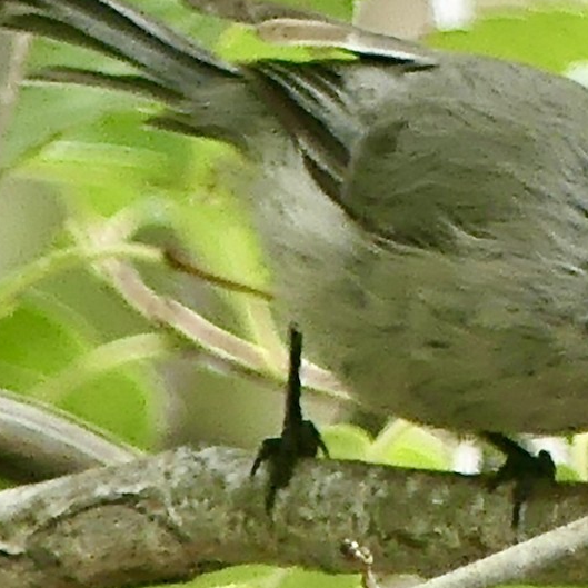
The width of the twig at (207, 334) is 3 millimeters.
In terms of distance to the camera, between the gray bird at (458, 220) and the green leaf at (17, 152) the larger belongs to the gray bird.
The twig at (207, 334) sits 319 millimeters from the camera.
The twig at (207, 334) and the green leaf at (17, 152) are 53 millimeters apart.
